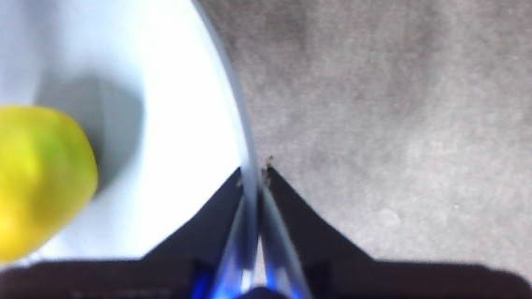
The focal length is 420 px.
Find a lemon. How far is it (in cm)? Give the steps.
Pixel: (15, 183)
Edges: (22, 106), (22, 258)
Size in the image = 258 - 106 = 152 px
True size ≈ 5.9 cm
Distance from the camera = focal length × true size / size in the image = 420 × 5.9 / 152 = 16.3 cm
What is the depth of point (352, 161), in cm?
20.5
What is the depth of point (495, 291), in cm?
5.3
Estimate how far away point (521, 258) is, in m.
0.17
